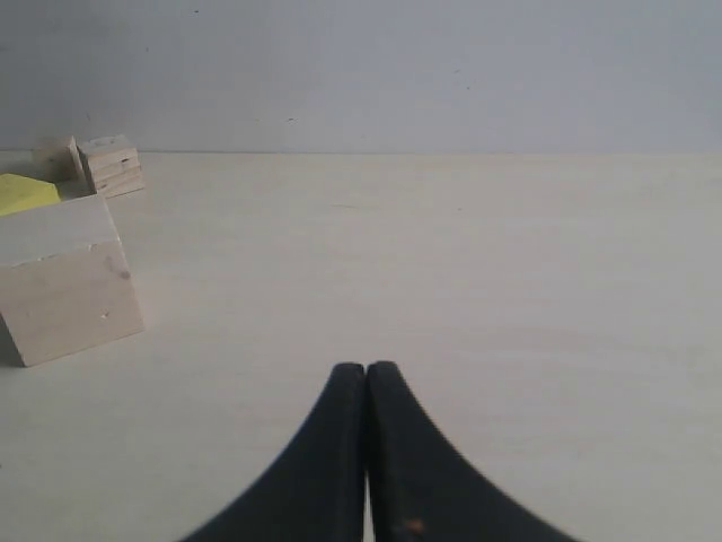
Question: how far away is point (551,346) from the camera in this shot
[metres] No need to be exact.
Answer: 0.39 m

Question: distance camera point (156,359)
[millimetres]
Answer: 386 mm

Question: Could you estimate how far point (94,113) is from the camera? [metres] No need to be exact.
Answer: 0.68 m

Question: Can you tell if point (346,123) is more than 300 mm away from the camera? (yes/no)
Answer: yes

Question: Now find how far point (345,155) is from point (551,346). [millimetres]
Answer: 376 mm

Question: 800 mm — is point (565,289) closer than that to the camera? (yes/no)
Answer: yes

